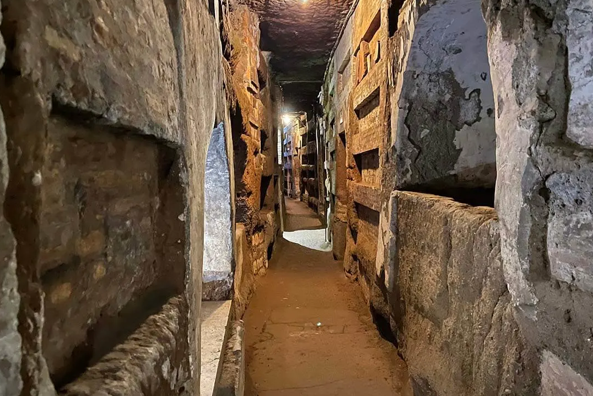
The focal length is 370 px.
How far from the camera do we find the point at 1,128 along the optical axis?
461 mm

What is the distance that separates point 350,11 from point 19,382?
4.86m

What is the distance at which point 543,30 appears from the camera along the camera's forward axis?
3.70 ft

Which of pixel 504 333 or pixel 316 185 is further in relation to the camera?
pixel 316 185

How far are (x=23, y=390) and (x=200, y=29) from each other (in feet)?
5.11

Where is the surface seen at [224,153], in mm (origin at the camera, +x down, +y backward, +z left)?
(-330, -2777, 537)

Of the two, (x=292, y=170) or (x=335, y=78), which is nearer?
(x=335, y=78)

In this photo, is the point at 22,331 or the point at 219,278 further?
the point at 219,278

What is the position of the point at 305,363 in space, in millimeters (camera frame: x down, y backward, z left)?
(1225, -2784, -69)

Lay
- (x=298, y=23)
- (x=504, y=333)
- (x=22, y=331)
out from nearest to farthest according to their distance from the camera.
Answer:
(x=22, y=331), (x=504, y=333), (x=298, y=23)

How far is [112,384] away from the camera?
705mm

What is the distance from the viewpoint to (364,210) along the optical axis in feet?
14.1

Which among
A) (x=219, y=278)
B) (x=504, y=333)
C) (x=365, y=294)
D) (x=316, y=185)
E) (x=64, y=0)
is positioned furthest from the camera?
(x=316, y=185)

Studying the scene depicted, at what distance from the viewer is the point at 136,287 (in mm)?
1079

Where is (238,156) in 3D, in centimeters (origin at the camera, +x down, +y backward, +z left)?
(-50, -455, 71)

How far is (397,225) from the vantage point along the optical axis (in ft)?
9.14

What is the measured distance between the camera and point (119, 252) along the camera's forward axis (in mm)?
976

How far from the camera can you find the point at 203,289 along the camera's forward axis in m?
2.88

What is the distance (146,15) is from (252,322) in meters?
3.00

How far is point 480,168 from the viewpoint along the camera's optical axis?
8.87 ft

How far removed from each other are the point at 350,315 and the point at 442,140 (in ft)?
6.09

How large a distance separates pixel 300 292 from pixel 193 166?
322 centimetres

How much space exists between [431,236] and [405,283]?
0.59m
